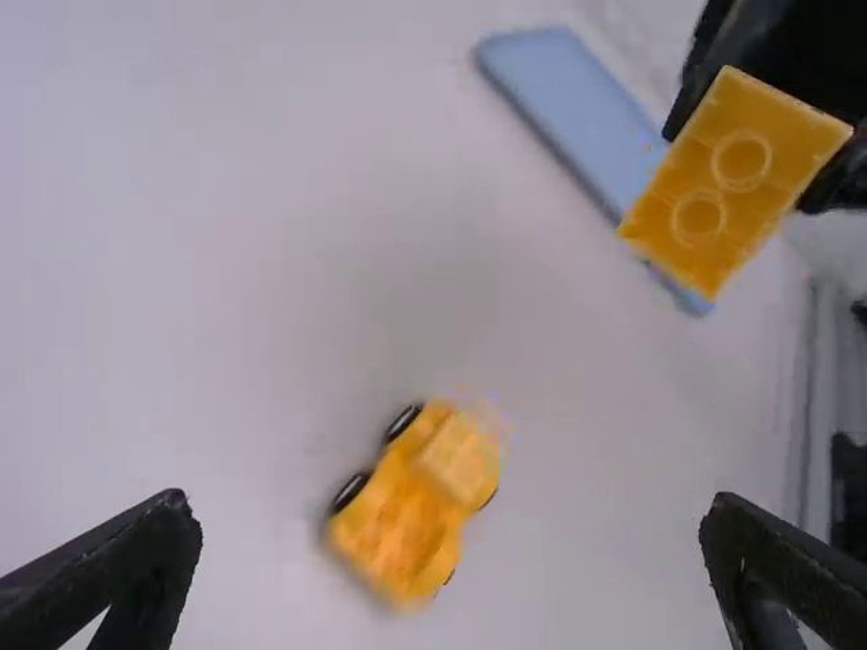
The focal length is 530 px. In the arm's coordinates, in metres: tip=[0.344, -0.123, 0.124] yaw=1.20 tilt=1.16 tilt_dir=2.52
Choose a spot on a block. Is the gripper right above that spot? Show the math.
Block: pixel (730, 168)
Spot straight below the gripper: (244, 626)
Gap right in the picture ≈ 0.046 m
Gap up in the picture ≈ 0.073 m
Picture right, in the arm's axes = (cos(yaw), sin(yaw)) = (cos(1.20), sin(1.20)) = (0.362, 0.932)
Picture up, in the arm's axes = (-sin(yaw), cos(yaw)) = (-0.932, 0.362)
Move = gap right × picture right + gap up × picture up = 0.046 × (0.362, 0.932) + 0.073 × (-0.932, 0.362) = (-0.051, 0.069) m
Target = tip + move = (0.344, -0.123) + (-0.051, 0.069) = (0.293, -0.054) m
Distance to move = √((-0.051)² + 0.069²) = 0.086 m
Lined up (within 0.02 m)? 0.086 ≥ 0.02, so no
